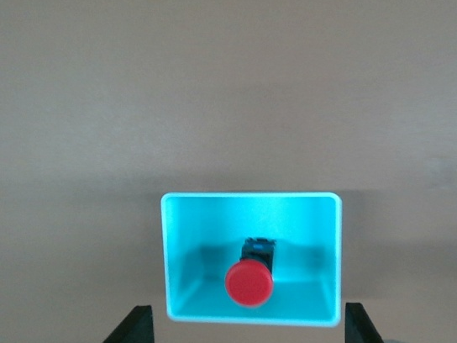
how wide would u say the red button is
Give it in m.
0.038 m.
Looking at this photo, what's the depth of the red button, in m?
0.252 m.
